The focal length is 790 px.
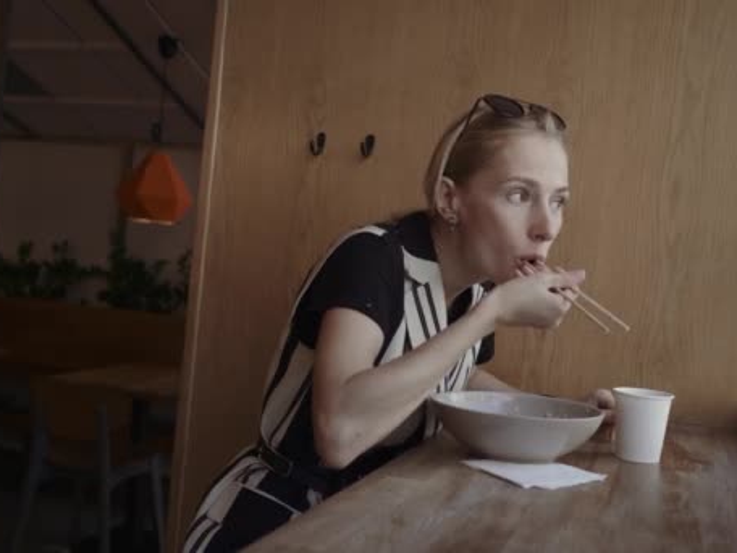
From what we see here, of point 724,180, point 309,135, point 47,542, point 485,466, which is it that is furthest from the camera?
point 47,542

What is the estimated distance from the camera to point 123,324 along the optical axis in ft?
18.1

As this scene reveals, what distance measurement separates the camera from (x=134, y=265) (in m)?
6.43

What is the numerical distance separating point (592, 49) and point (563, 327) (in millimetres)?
634

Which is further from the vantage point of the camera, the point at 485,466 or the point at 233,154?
the point at 233,154

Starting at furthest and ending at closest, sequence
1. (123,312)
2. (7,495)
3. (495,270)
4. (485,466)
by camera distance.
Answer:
1. (123,312)
2. (7,495)
3. (495,270)
4. (485,466)

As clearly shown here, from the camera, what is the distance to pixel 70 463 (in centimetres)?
338

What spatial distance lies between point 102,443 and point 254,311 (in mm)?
1436

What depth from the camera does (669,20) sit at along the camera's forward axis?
170cm

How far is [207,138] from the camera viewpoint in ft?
6.83

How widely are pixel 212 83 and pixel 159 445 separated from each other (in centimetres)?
205

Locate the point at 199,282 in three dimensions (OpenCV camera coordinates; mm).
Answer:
(-438, 15, 2074)

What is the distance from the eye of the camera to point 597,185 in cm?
174

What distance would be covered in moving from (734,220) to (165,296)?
507 cm

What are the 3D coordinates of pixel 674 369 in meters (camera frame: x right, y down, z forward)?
(0.67, 0.20, 1.69)

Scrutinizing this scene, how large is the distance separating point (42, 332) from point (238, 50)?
14.4 feet

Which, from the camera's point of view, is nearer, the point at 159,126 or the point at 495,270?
the point at 495,270

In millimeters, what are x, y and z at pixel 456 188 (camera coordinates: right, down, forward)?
(153, -152, 1353)

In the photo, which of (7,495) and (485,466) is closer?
(485,466)

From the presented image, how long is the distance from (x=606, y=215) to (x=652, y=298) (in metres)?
0.21

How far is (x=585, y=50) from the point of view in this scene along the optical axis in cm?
175

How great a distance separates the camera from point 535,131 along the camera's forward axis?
1328 millimetres

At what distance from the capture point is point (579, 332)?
1.77 m
